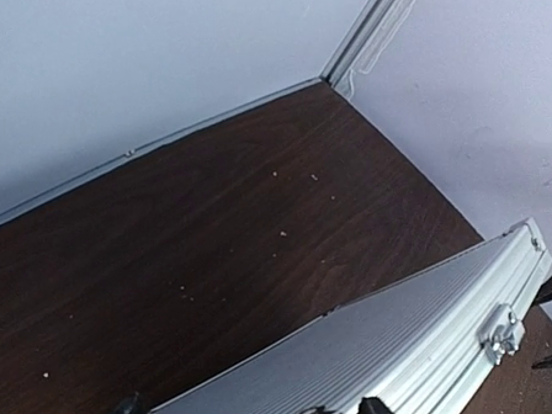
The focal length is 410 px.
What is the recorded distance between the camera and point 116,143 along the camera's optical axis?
393mm

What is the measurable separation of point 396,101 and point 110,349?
61.8cm

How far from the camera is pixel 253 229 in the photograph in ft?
1.424

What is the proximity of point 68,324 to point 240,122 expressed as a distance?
33.4cm

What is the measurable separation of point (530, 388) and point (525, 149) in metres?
0.372

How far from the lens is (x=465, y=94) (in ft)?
2.061

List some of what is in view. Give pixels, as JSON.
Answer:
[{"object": "lid", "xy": [371, 329]}]

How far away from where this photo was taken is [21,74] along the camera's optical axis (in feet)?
0.767

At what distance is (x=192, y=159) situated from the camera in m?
0.453

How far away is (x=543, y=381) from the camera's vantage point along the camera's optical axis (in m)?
0.514

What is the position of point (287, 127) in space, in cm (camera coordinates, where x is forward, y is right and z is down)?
(56.5, 1.7, -10.9)

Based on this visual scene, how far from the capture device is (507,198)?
2.117 feet

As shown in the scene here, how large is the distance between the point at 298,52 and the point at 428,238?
0.324 meters

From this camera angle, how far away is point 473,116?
0.633 m

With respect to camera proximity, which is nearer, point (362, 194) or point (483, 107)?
point (362, 194)

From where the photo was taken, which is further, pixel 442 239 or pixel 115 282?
pixel 442 239

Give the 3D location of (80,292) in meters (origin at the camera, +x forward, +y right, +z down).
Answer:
(0.311, -0.161, 0.071)

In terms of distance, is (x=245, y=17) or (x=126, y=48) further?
(x=245, y=17)
